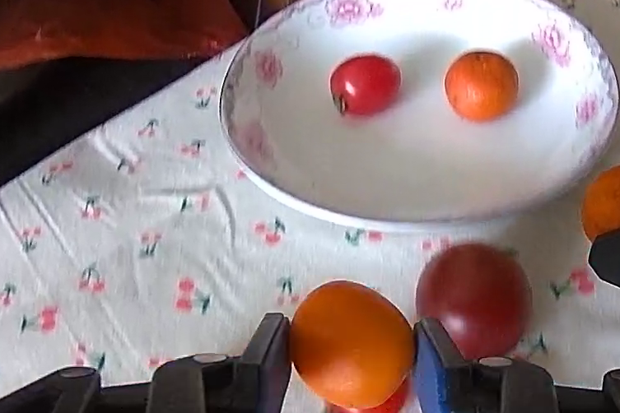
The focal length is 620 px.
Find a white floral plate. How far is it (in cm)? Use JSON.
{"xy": [403, 168], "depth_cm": 26.6}
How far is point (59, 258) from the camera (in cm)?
24.8
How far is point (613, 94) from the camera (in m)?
0.246
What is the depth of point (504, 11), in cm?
31.0
